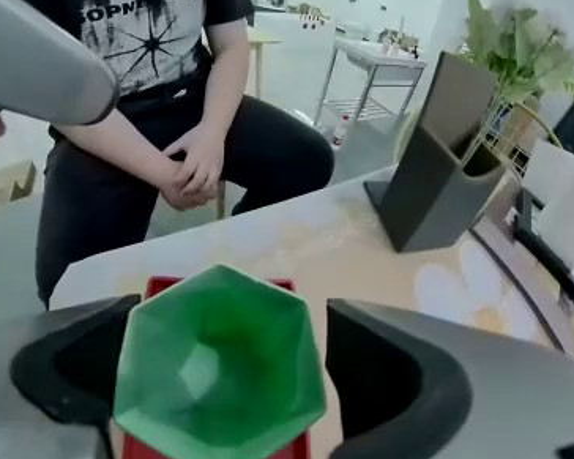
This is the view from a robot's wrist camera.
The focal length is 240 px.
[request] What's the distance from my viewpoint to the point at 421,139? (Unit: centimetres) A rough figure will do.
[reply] Looks like 18 centimetres.
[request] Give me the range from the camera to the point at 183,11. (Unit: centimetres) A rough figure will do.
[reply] Depth: 28 centimetres.
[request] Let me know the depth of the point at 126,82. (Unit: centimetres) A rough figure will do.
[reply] 30 centimetres from the camera.
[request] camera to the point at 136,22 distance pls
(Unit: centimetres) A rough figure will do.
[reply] Its depth is about 24 centimetres.
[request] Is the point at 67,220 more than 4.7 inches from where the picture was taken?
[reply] yes
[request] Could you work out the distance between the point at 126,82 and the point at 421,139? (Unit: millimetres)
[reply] Straight line: 441 millimetres.
